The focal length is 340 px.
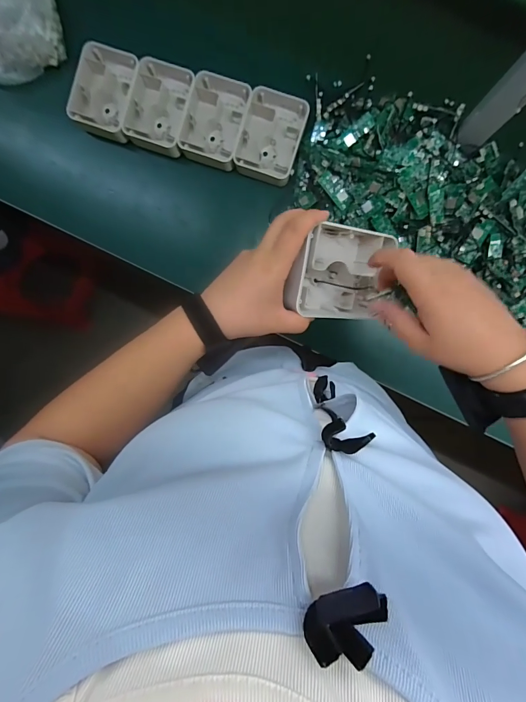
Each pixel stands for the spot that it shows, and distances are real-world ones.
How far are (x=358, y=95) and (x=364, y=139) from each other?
0.094 meters

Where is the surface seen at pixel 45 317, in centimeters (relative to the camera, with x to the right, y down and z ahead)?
(-72.7, -11.3, 115.2)

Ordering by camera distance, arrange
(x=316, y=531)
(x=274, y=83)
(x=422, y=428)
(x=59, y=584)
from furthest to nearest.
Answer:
1. (x=422, y=428)
2. (x=274, y=83)
3. (x=316, y=531)
4. (x=59, y=584)

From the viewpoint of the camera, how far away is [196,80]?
1.844 ft

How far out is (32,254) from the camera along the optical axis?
999mm

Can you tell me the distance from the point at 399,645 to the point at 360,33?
0.804 metres

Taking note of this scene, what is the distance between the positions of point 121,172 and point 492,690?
0.744m

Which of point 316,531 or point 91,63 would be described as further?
point 91,63

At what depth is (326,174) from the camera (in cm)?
55.3

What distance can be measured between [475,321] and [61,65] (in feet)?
2.500

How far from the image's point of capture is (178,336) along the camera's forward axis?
34.0cm

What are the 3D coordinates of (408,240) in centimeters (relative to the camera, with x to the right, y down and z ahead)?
(22.9, -17.4, 54.2)

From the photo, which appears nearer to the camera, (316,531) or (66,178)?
(316,531)

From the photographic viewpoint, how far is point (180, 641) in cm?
14.8

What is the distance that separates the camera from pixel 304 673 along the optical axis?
0.146 m

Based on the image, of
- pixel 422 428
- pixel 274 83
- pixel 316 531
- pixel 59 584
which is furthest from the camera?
pixel 422 428

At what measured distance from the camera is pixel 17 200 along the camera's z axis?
618mm

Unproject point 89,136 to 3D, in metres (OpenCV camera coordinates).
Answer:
(-0.306, -0.379, 0.609)

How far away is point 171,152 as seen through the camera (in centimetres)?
58.2

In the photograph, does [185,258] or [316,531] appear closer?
[316,531]

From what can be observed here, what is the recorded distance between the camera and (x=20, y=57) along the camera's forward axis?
1.876 ft

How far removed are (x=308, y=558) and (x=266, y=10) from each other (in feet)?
2.558

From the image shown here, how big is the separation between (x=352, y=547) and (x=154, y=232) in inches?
23.83
